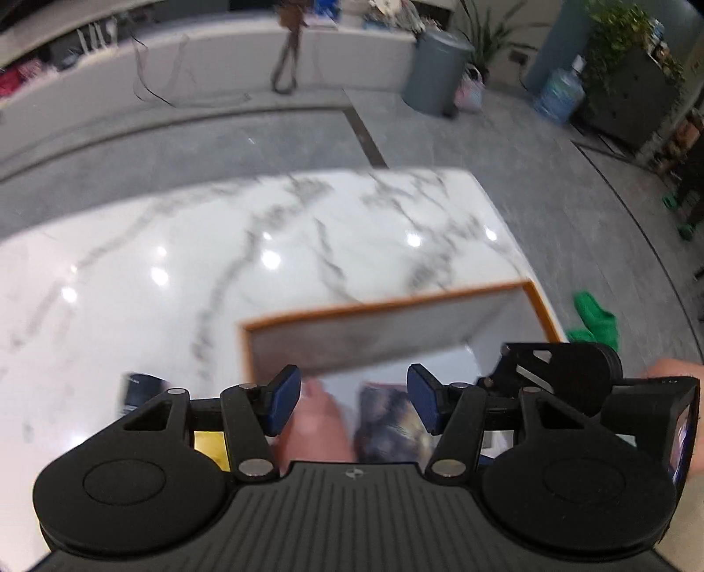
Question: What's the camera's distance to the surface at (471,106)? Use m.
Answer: Its depth is about 1.441 meters.

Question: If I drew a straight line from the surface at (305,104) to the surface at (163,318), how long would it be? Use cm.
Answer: My estimate is 127.2 centimeters.

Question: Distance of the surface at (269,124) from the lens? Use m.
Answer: About 1.119 meters from the camera.

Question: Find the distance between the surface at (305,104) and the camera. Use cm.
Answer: Estimated at 123.7 centimeters.

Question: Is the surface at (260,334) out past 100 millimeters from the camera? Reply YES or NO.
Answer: YES

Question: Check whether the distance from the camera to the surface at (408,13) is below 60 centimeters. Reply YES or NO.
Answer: NO

